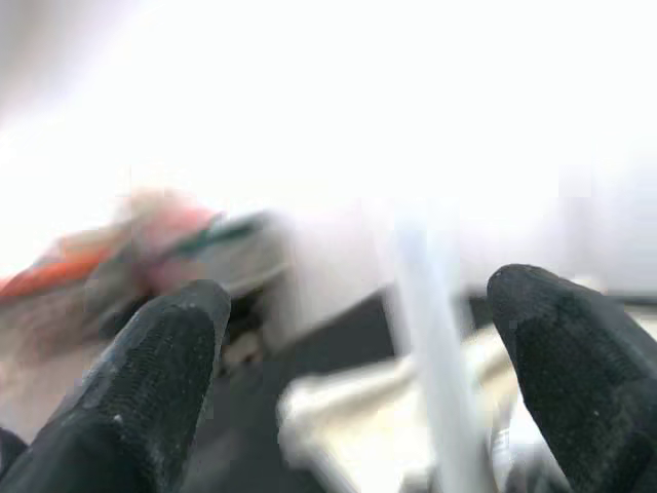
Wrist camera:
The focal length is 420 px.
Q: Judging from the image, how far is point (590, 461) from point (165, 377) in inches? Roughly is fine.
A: 3 inches
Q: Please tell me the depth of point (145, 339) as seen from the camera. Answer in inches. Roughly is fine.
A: 3 inches
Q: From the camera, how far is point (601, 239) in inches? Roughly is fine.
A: 32 inches
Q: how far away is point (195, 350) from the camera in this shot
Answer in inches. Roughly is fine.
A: 3 inches
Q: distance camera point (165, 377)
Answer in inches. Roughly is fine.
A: 3 inches
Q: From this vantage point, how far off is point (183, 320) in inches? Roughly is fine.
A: 3 inches
